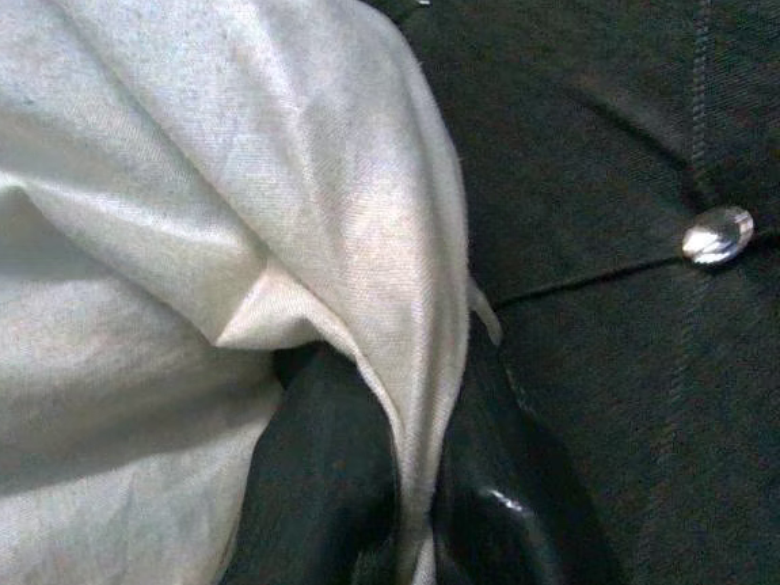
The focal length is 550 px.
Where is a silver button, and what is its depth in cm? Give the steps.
Location: (719, 234)
Opposite edges: (704, 212), (729, 260)
Span in pixels = sqrt((729 - 704)^2 + (260 - 212)^2) = 54 px
Physical span ≈ 1.9 cm
Depth = focal length * physical span / span in pixels = 550 * 1.9 / 54 = 19.4 cm
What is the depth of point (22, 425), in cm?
7.1
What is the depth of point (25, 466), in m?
0.073
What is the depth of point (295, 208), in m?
0.067
